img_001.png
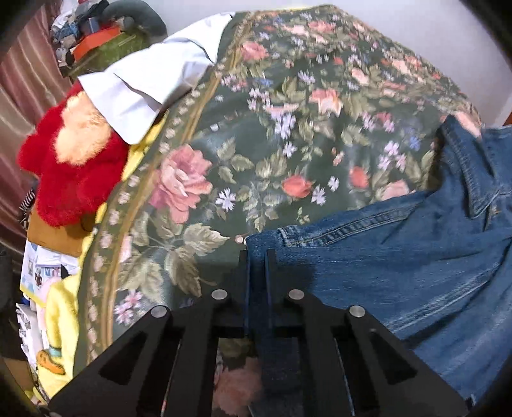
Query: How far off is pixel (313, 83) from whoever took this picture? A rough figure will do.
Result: About 24 centimetres
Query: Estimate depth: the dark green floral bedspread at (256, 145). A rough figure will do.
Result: About 16 centimetres
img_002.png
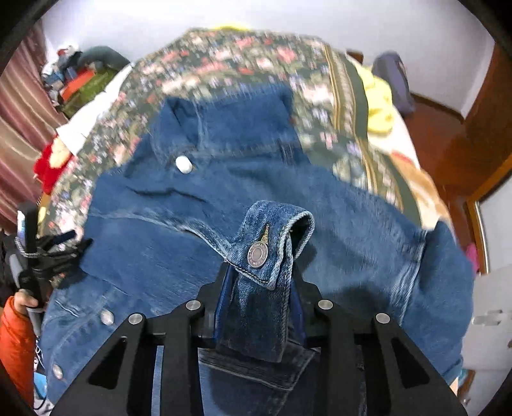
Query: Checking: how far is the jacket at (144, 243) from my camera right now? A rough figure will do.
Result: About 18 centimetres
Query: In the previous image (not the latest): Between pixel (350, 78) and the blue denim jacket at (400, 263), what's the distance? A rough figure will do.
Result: About 30 centimetres
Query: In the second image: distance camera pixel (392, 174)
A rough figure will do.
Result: About 18 centimetres
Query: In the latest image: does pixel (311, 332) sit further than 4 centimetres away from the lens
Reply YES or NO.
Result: YES
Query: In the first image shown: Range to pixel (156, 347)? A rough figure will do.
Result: About 4 centimetres
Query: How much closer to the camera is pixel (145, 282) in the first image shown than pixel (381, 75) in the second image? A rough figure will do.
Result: 75 centimetres
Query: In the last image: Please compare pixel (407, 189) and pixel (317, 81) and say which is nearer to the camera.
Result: Pixel (407, 189)
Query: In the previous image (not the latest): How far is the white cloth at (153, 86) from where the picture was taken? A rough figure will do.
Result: About 24 centimetres
